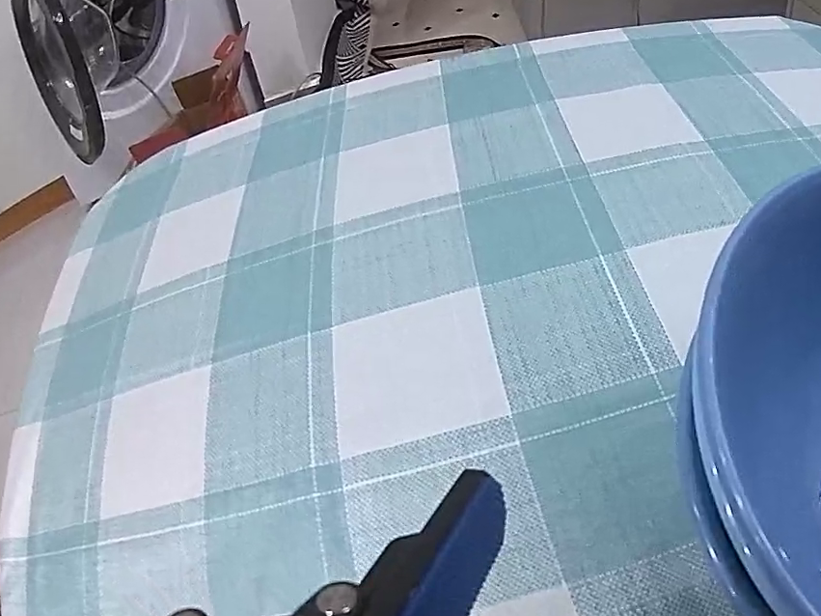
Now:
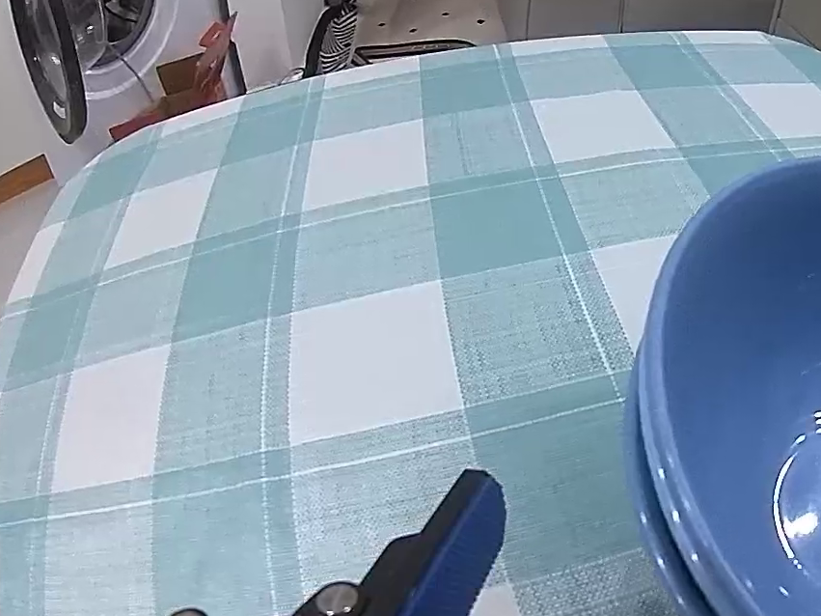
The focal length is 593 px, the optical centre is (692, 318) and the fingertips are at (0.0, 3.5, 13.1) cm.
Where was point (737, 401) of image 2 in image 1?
[784, 397]
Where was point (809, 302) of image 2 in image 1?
out of view
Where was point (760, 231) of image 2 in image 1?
[799, 235]
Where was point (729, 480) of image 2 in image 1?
[778, 475]
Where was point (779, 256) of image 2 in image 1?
out of view
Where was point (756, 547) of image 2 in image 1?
[805, 539]
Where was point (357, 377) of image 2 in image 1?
[402, 388]
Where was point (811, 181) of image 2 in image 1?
out of view
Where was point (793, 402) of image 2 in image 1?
out of view
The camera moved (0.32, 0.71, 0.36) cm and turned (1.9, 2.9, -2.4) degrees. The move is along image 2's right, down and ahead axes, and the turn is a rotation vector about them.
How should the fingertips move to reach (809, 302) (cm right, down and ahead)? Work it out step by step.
Same point in image 1: out of view, so can't triangulate
Estimated depth ≈ 17.1 cm
Right of the camera = (x − centre x) × depth / focal length = (809 − 692) × 17.1 / 593 = 3.4 cm
Down from the camera = (y − centre y) × depth / focal length = (302 − 318) × 17.1 / 593 = -0.5 cm
From the fingertips = (right, down, depth) − fingertips = (3.4, -0.5, 17.1) − (0.0, 3.5, 13.1) = (3.4, -4.0, 4.0) cm
Between the fingers? no
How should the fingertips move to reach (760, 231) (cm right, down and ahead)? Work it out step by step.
Same point in image 1: (799, 235)
Lens distortion: small
Without the rotation = (799, 235) rotated by (-1.9, -2.9, 2.4) degrees = (771, 259)
Disparity in y = 259 − 231 = 28 px
Pixels from centre = 259 − 318 = -59 px
Depth = (focal length × move down − pixels from centre × move ahead) / disparity = (593 × 0.71 − (-59) × 0.36) / 28 = (421.03 − (-21.24)) / 28 = 442.27 / 28 = 15.8 cm
Right of the camera = (x − centre x) × depth / focal length = (760 − 692) × 15.8 / 593 = 1.8 cm
Down from the camera = (y − centre y) × depth / focal length = (231 − 318) × 15.8 / 593 = -2.3 cm
From the fingertips = (right, down, depth) − fingertips = (1.8, -2.3, 15.8) − (0.0, 3.5, 13.1) = (1.8, -5.8, 2.7) cm
Between the fingers? no
